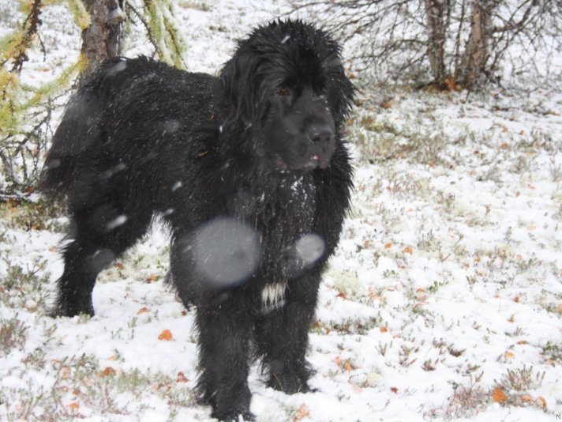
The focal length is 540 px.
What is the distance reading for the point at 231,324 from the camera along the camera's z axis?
314 centimetres

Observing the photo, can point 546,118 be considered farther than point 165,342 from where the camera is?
Yes

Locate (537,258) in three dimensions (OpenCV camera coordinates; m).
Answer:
(2.61, 0.48, 5.55)

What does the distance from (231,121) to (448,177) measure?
211 inches

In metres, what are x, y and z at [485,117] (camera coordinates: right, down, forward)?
(3.96, -1.81, 10.54)

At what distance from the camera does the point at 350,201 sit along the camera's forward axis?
345 cm

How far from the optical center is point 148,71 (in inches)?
166

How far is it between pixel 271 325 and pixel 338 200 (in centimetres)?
93

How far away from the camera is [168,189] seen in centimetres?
370

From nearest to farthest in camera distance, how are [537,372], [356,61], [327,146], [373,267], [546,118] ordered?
[327,146], [537,372], [373,267], [546,118], [356,61]

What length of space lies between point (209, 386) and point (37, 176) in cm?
382

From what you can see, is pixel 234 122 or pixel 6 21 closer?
pixel 234 122

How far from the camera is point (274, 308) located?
11.1ft

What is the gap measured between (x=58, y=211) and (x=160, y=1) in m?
2.40

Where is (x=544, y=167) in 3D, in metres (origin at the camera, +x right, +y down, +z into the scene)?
(3.88, -0.63, 8.04)

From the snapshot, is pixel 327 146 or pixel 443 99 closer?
pixel 327 146

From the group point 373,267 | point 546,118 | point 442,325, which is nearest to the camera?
point 442,325

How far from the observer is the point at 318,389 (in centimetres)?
356

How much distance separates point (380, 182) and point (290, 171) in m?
4.25

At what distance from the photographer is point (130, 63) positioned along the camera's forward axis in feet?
14.1

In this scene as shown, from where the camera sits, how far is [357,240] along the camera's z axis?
19.1 ft

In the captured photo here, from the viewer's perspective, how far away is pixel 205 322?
3.22 metres

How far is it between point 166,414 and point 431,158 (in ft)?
20.5
